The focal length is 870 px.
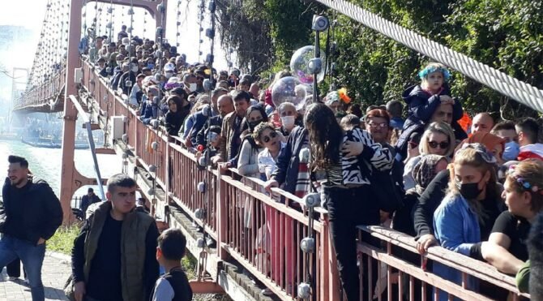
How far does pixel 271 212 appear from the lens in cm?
615

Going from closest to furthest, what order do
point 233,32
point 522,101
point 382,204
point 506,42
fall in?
point 522,101 < point 382,204 < point 506,42 < point 233,32

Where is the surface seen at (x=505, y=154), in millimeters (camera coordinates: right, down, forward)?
(1565, 27, 5824)

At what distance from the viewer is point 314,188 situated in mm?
5332

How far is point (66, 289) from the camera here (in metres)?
5.96

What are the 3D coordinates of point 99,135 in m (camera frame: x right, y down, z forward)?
(-7.06, -0.63, 35.66)

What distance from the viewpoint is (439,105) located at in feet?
20.2

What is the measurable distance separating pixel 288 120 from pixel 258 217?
0.77 meters

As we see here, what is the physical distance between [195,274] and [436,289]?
611 centimetres

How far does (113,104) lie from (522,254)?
14333mm

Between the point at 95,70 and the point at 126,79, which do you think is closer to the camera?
the point at 126,79

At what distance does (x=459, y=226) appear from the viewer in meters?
3.96

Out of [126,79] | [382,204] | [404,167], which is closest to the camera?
[382,204]

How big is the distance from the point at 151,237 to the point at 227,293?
177 centimetres

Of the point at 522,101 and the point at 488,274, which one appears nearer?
the point at 522,101

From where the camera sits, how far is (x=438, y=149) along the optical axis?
503 cm

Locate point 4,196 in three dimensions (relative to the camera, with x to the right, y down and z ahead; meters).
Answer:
(-2.56, 0.44, 8.36)

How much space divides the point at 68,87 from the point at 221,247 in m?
18.7

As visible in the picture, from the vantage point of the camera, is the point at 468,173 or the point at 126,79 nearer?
the point at 468,173

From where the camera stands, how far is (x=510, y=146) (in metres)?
5.88

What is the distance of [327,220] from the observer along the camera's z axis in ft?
16.1

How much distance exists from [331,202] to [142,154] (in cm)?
887

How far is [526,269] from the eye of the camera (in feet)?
9.36
